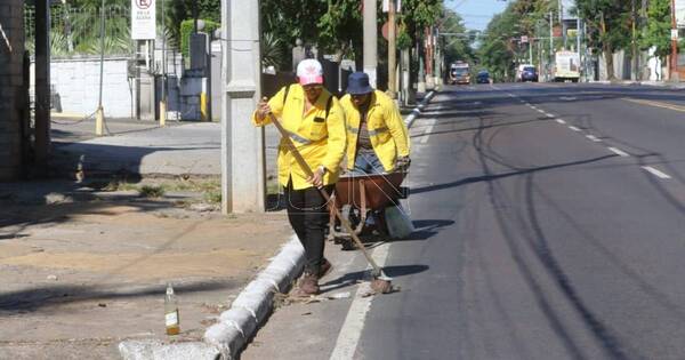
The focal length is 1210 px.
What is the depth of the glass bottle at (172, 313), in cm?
731.2
